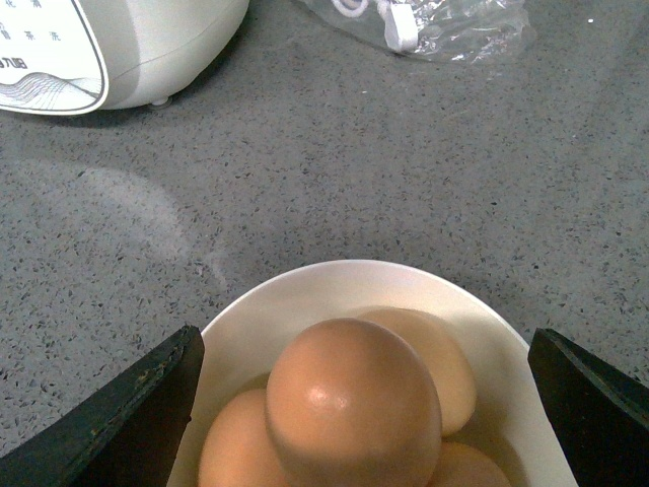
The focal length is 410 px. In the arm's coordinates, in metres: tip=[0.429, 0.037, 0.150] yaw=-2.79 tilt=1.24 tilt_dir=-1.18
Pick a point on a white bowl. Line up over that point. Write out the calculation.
White bowl: at (248, 335)
Where the gripper would land: (357, 339)
Offset right in the image ≈ -0.038 m
Offset up in the image ≈ 0.019 m
Image right, in the arm's axes = (cos(yaw), sin(yaw)) = (cos(-2.79), sin(-2.79)) = (-0.939, -0.344)
Image up, in the arm's axes = (-sin(yaw), cos(yaw)) = (0.344, -0.939)
Move = offset right * image right + offset up * image up = -0.038 * (-0.939, -0.344) + 0.019 * (0.344, -0.939) = (0.042, -0.005) m
New position = tip + move = (0.429, 0.037) + (0.042, -0.005) = (0.471, 0.032) m
Distance to move = sqrt(0.042^2 + (-0.005)^2) = 0.042 m
Lined up before moving (within 0.02 m)? 0.042 >= 0.02, so no
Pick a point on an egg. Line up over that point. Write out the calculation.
Egg: at (355, 421)
Where the gripper would land: (357, 339)
Offset right in the image ≈ -0.001 m
Offset up in the image ≈ -0.023 m
Image right, in the arm's axes = (cos(yaw), sin(yaw)) = (cos(-2.79), sin(-2.79)) = (-0.939, -0.344)
Image up, in the arm's axes = (-sin(yaw), cos(yaw)) = (0.344, -0.939)
Move = offset right * image right + offset up * image up = -0.001 * (-0.939, -0.344) + (-0.023) * (0.344, -0.939) = (-0.007, 0.022) m
New position = tip + move = (0.429, 0.037) + (-0.007, 0.022) = (0.422, 0.059) m
Distance to move = sqrt((-0.007)^2 + 0.022^2) = 0.023 m
Lined up before moving (within 0.02 m)? 0.023 >= 0.02, so no
